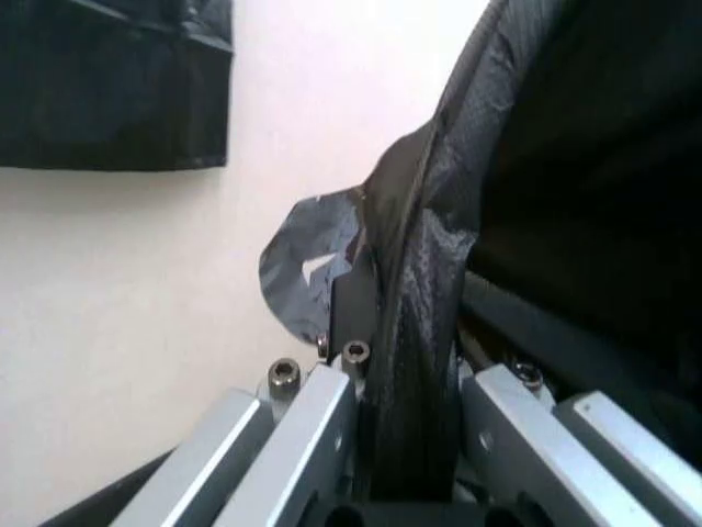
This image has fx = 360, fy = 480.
distance from camera to the bag at pixel column 423, row 306?
87 mm
Guess how far the spot at pixel column 44, row 481 is from the lens.
428 mm
Compare the spot at pixel column 519, row 441 with the spot at pixel column 53, row 54: which one is closer to the camera?
the spot at pixel column 519, row 441
depth of the spot at pixel column 195, row 395
565 mm
Give me the range from the camera to the spot at pixel column 207, row 152.
449 mm
distance from camera to the spot at pixel column 506, row 477?
76 mm
is the spot at pixel column 389, row 468 closer than 110 mm to the camera
Yes or no?
yes
How far would I have to move to get from the spot at pixel column 207, row 152 to the bag at pixel column 423, row 306 in a straight line?
429 mm
